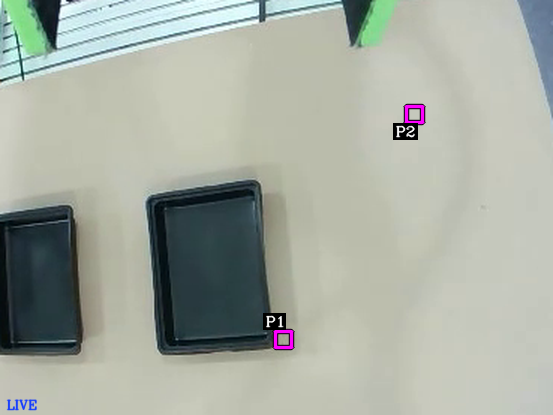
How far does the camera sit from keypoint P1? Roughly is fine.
24 inches

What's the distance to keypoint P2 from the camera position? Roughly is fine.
25 inches

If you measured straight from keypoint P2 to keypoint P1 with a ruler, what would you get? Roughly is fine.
12 inches

